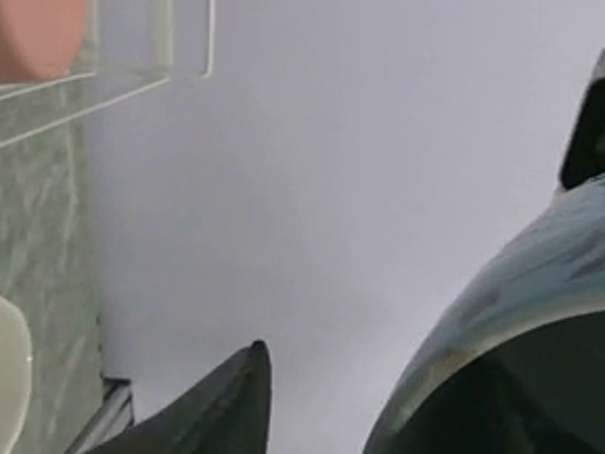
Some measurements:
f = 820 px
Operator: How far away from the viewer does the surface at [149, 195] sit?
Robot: 32.1 inches
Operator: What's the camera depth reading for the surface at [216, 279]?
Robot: 32.7 inches
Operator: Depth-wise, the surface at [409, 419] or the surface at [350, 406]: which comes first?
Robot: The surface at [409, 419]
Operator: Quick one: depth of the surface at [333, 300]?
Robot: 32.4 inches
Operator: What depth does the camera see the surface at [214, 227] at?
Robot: 32.1 inches
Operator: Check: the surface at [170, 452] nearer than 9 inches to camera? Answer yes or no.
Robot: Yes
